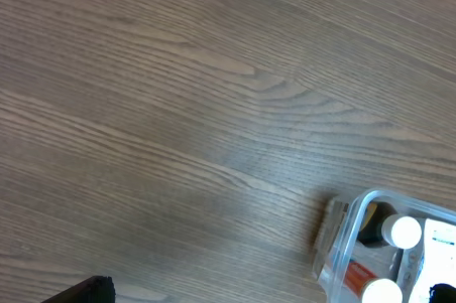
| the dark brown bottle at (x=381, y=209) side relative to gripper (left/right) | right |
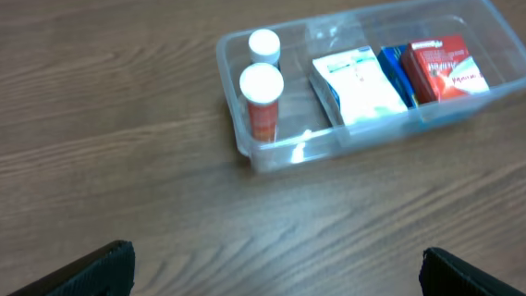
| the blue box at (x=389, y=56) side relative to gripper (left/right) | right |
